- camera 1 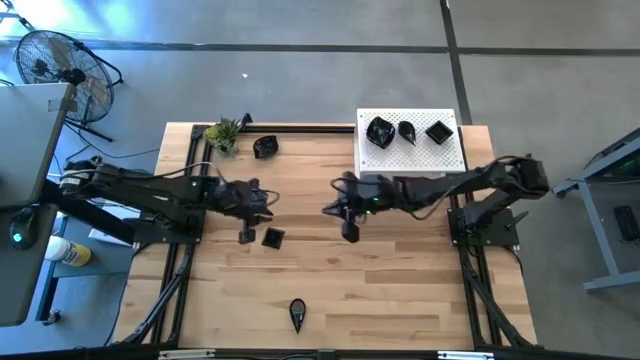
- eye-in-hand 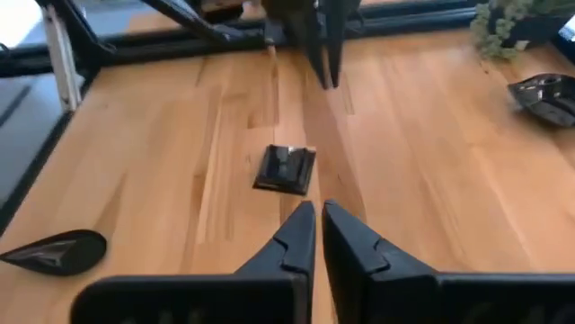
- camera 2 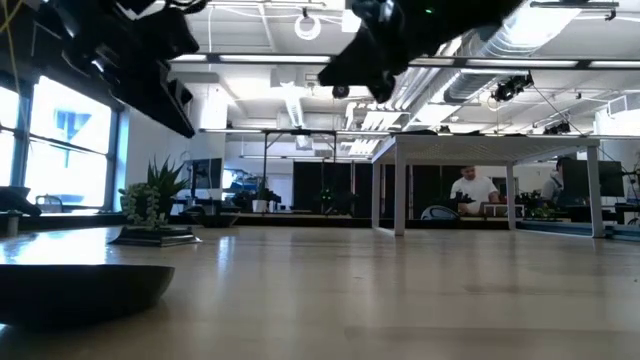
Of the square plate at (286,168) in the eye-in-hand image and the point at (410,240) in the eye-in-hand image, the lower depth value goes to the point at (410,240) in the eye-in-hand image.
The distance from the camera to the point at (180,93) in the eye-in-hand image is 449 mm.
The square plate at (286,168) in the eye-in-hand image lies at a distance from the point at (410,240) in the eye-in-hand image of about 151 mm.
